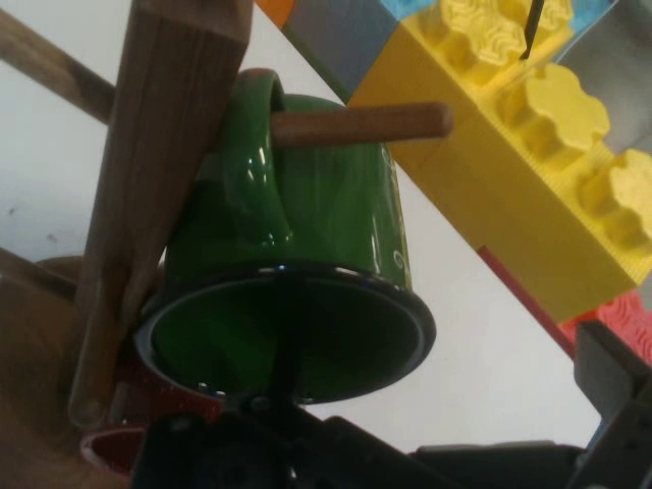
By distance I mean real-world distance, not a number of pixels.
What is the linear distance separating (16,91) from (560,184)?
0.656m

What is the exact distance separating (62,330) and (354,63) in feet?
2.244

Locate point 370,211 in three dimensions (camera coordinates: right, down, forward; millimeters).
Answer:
(13, -10, 186)

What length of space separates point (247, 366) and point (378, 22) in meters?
0.758

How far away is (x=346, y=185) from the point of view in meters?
0.185

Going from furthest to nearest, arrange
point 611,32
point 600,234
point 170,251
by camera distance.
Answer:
point 611,32
point 600,234
point 170,251

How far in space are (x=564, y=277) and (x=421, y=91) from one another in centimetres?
33.2

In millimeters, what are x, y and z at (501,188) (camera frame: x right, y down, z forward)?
(245, -77, 866)

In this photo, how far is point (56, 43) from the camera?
488mm

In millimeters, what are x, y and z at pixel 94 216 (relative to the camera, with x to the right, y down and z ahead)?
(-72, -8, 193)

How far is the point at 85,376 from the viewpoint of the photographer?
0.172 meters

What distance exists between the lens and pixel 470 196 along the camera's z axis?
906 millimetres

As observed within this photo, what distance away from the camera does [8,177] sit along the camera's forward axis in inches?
16.60

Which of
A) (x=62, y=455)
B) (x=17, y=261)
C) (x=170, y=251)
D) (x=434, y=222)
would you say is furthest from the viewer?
(x=434, y=222)

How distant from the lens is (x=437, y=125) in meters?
0.155

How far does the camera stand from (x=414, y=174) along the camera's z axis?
0.961 meters

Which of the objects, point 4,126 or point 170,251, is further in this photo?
point 4,126

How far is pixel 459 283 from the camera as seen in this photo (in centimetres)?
53.8

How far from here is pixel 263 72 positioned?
0.570 ft

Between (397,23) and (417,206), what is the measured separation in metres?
0.412

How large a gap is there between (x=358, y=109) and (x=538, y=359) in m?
0.436

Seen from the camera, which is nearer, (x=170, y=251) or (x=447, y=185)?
(x=170, y=251)

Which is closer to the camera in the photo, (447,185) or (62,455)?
(62,455)
